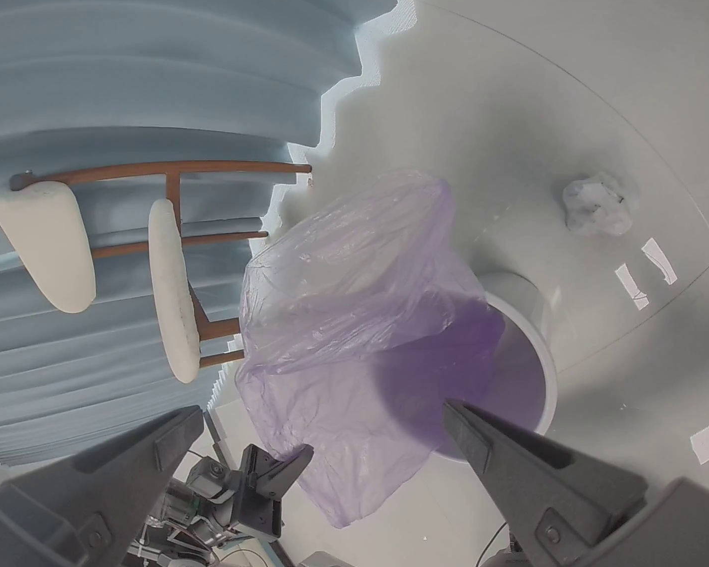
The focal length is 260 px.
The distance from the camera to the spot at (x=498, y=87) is 354 mm.
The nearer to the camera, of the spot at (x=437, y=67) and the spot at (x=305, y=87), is the spot at (x=437, y=67).
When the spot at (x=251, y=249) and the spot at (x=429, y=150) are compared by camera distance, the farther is the spot at (x=251, y=249).
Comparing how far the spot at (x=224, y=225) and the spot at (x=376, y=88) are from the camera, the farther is the spot at (x=224, y=225).
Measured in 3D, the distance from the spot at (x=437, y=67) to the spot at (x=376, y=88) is 159 mm.
